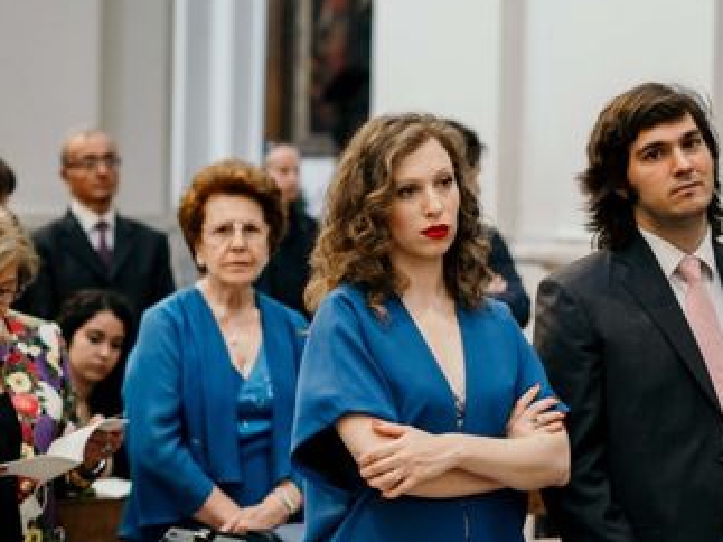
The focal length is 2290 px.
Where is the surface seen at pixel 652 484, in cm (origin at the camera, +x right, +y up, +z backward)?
(55, -40, -428)

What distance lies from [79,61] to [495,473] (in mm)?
10533

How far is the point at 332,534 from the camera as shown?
167 inches

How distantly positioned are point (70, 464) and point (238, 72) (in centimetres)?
1221

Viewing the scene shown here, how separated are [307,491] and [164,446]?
1.62 meters

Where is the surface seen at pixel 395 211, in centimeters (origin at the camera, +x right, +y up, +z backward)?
(6, 11, -428)

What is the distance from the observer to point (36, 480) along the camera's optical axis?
201 inches

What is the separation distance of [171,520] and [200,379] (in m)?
0.37

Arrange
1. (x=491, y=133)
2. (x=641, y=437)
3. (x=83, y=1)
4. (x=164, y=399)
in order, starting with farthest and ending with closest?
(x=83, y=1)
(x=491, y=133)
(x=164, y=399)
(x=641, y=437)

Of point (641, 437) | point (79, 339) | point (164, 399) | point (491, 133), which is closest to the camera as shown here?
point (641, 437)

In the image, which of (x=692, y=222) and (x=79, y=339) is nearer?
(x=692, y=222)

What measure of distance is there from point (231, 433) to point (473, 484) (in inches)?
74.6

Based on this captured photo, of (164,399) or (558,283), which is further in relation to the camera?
(164,399)

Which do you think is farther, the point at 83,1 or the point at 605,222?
the point at 83,1

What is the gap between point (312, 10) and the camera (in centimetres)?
1620

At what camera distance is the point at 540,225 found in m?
10.1

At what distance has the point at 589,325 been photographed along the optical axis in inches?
171

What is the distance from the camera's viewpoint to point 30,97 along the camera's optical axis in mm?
14236

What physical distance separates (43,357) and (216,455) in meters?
0.77

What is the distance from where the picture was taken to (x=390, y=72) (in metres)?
10.8

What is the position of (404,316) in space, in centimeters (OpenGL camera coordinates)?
(8, -9, -427)

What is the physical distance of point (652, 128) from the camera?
14.2 ft

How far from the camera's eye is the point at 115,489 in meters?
6.75
